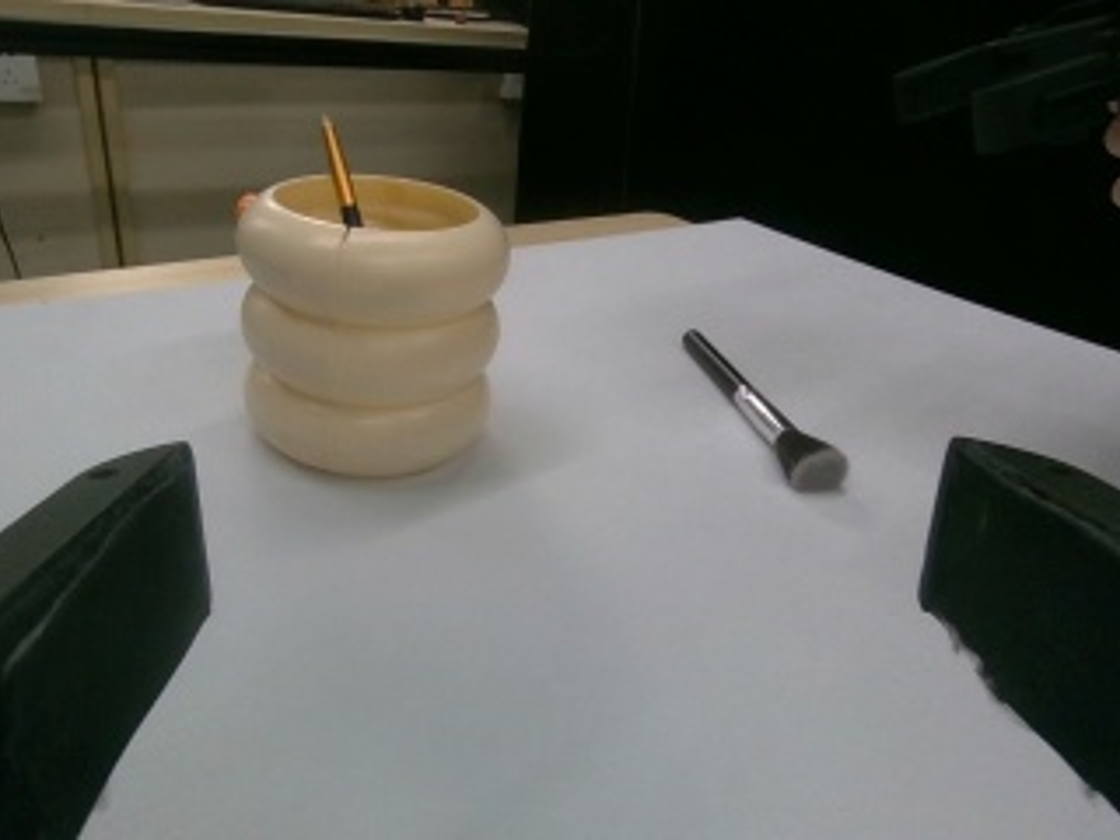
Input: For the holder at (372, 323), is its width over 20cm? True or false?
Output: False
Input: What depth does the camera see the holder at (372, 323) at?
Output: ~10.4in
